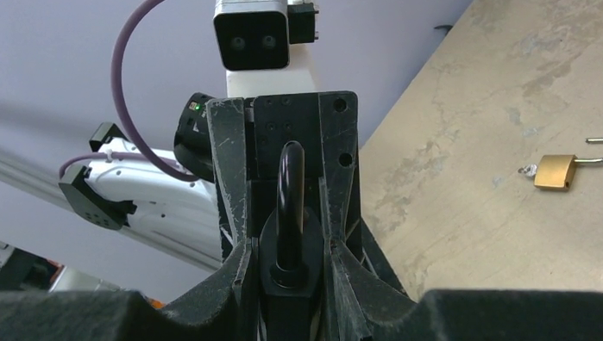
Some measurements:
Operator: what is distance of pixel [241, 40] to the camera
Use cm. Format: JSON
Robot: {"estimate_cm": 21.7}
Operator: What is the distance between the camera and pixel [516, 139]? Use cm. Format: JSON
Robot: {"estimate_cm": 45.4}
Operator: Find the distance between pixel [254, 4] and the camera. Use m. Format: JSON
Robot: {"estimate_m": 0.206}
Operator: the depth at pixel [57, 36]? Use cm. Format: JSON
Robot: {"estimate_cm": 63.7}
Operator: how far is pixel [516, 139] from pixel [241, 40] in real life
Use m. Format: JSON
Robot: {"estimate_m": 0.382}
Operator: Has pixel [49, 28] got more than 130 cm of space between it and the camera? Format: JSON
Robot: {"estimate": false}
